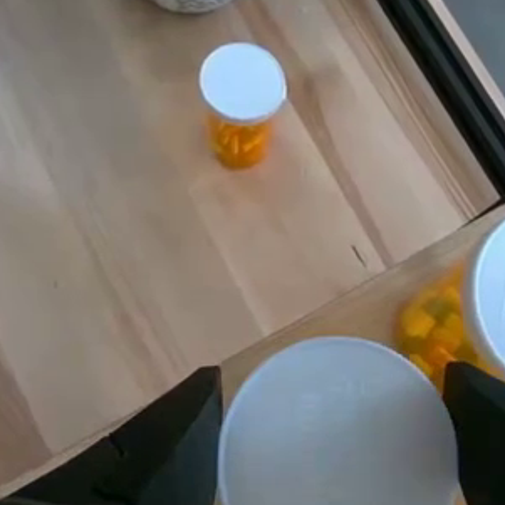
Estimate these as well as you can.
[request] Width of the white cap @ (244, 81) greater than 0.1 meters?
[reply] no
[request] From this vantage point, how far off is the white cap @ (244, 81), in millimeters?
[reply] approx. 275 millimeters
